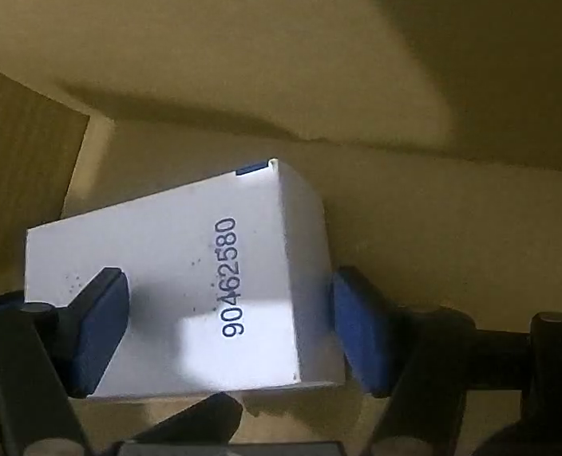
Point (75,257) lies at roughly 161 mm from the camera.
The estimated depth of point (542,244) from the camera is 161 mm.
Point (222,226) sits 139 mm from the camera.
Point (316,285) lies at roughly 143 mm from the camera.
The distance between the lens and point (29,413) is 65 mm.
Seen from the camera, point (310,210) lies at a depth of 153 mm.
The distance from the camera to point (24,330) is 87 mm.
